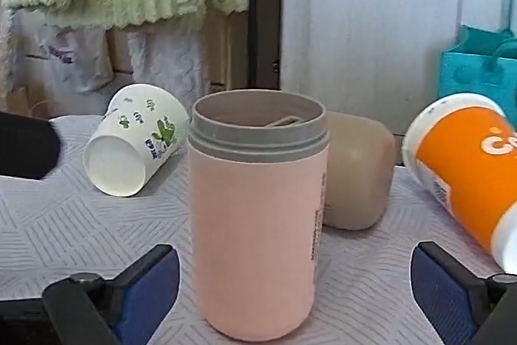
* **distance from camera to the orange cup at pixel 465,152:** 35 centimeters
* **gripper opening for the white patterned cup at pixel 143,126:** 6 centimeters
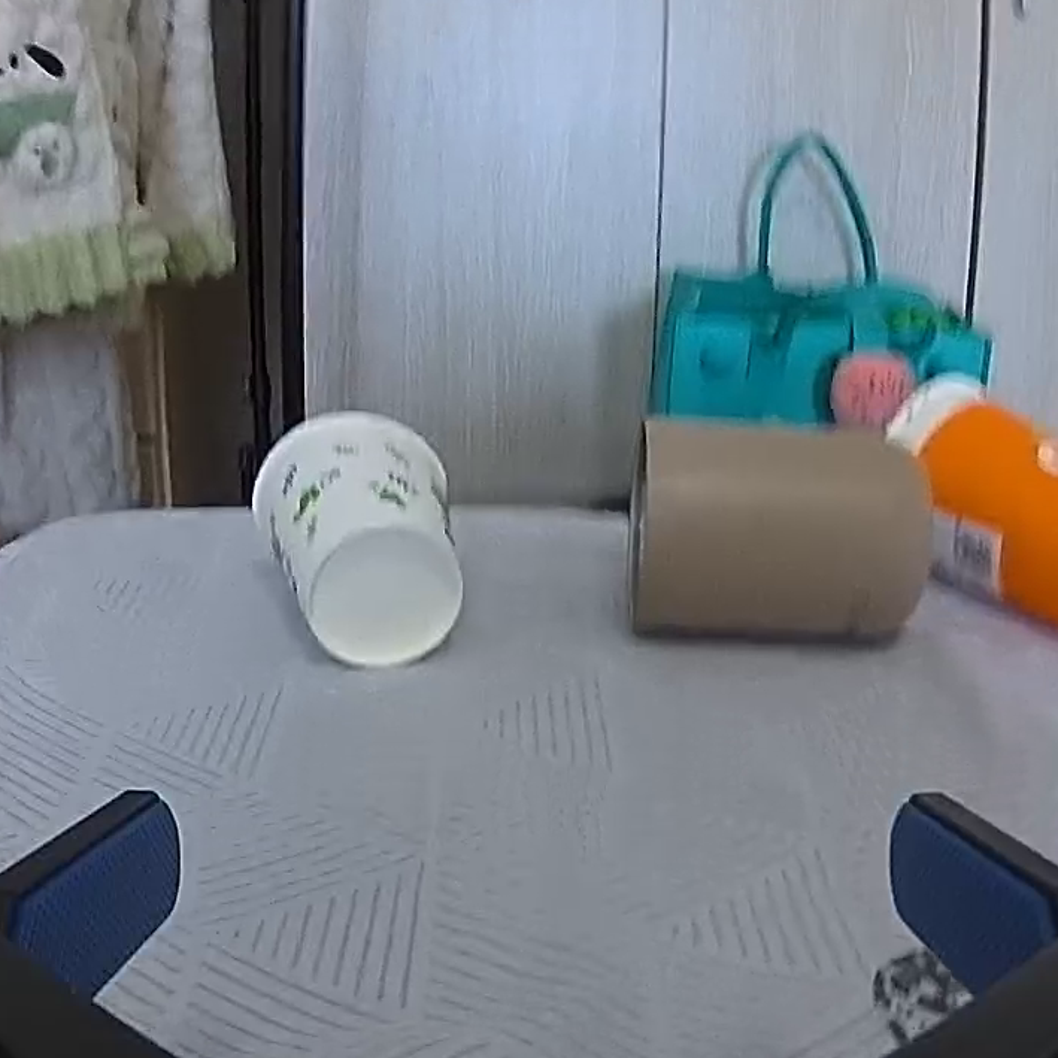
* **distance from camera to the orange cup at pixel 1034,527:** 40 centimeters
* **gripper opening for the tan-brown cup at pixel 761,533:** 7 centimeters
